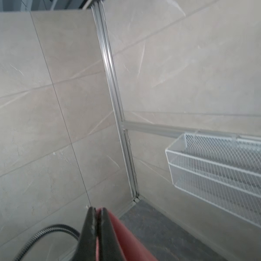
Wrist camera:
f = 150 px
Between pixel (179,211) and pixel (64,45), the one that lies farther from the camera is pixel (179,211).
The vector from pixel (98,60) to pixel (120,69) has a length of 4 inches.
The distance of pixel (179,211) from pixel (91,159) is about 18 inches.
